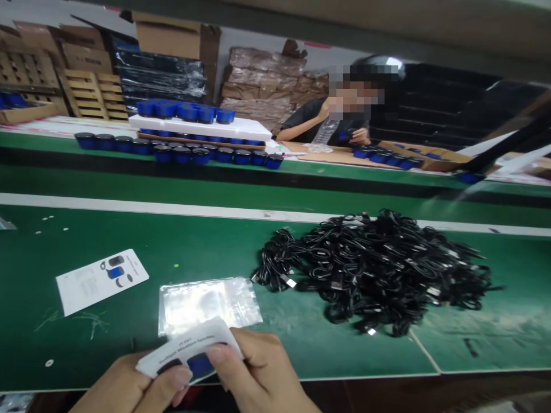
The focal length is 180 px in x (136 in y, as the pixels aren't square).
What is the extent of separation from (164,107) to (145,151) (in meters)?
0.221

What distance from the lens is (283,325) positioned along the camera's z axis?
260mm

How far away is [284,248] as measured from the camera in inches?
13.44

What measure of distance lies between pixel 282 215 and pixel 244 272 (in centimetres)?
20.8

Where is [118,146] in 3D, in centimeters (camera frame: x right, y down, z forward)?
(-53.9, -28.2, 50.2)

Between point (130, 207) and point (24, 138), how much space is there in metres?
0.628

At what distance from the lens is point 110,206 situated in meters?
0.270

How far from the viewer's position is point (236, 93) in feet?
8.172

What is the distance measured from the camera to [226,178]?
751 mm

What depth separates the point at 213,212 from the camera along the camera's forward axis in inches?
14.95

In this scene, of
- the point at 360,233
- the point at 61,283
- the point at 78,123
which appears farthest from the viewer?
the point at 78,123

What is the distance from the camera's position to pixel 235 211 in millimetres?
411

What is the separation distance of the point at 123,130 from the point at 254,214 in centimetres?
74.6

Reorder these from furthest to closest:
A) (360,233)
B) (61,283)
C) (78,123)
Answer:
(78,123) > (360,233) > (61,283)

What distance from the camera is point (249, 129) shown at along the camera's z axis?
0.689 meters

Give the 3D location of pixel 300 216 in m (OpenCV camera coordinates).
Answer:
(0.055, 0.031, 0.477)

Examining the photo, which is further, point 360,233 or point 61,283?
point 360,233

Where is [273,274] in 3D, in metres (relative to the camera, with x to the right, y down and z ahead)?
(-0.005, 0.148, 0.307)

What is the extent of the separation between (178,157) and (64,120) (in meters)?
0.670

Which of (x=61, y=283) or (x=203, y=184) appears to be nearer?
(x=61, y=283)

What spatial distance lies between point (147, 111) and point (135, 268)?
67.3 cm

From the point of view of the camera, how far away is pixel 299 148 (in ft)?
3.175
